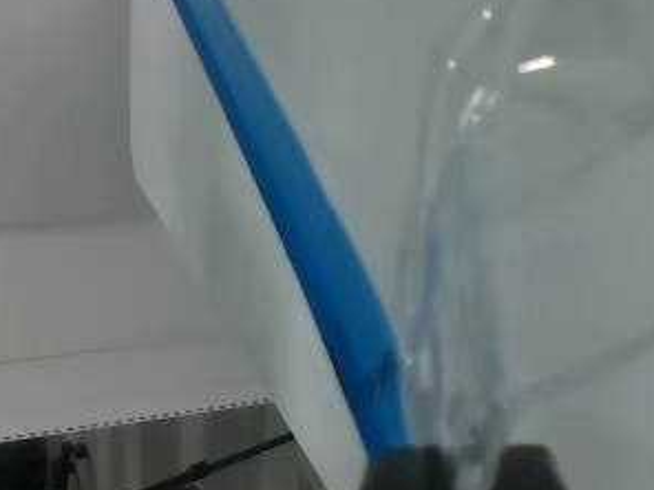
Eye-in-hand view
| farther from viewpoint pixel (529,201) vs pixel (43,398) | Pixel (43,398). |
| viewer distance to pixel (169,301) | 169.3 cm. |
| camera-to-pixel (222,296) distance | 71.4 cm. |
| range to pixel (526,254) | 39.6 cm. |
